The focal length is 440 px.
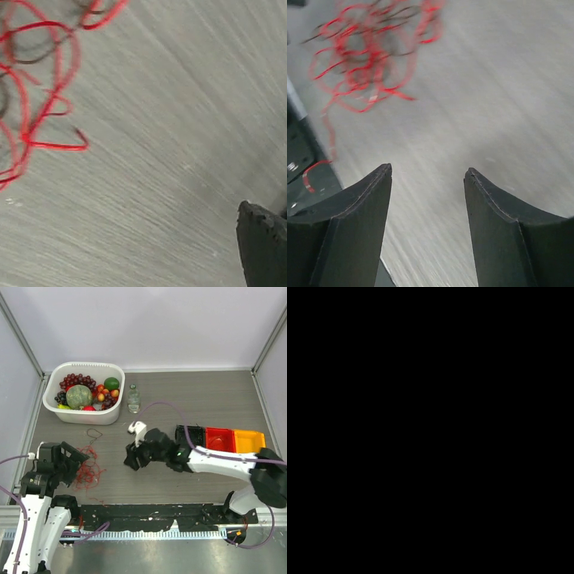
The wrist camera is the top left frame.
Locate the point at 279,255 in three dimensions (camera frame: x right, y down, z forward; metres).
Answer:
(0.035, 0.029, 0.111)

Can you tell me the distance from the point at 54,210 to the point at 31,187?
0.028 m

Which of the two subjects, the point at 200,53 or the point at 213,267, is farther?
the point at 213,267

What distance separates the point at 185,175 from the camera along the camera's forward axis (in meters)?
0.365

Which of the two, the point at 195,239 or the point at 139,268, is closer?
the point at 139,268

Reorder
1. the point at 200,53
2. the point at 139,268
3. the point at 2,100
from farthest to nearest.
the point at 139,268, the point at 200,53, the point at 2,100

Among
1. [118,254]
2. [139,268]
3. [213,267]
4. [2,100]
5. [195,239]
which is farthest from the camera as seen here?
[213,267]

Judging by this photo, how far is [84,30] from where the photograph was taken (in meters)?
0.259

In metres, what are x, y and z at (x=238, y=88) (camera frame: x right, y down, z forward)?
(0.078, -0.045, 0.364)

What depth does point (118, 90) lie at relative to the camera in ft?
0.950

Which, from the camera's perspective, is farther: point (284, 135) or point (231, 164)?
point (284, 135)

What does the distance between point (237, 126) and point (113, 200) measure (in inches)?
5.20

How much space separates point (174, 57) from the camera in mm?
309

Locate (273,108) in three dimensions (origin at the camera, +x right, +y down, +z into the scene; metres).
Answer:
(0.118, -0.032, 0.405)

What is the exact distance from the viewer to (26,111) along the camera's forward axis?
25.5 centimetres

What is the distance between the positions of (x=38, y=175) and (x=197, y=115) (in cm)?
13.7

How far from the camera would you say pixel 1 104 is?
0.243 m

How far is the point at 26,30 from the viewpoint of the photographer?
23.7 centimetres

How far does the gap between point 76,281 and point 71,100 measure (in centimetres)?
14.9

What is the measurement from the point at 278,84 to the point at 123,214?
0.602 feet

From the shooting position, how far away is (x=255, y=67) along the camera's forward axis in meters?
0.367

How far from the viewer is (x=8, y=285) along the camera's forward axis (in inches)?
11.53

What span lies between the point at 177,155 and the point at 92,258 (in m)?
0.105
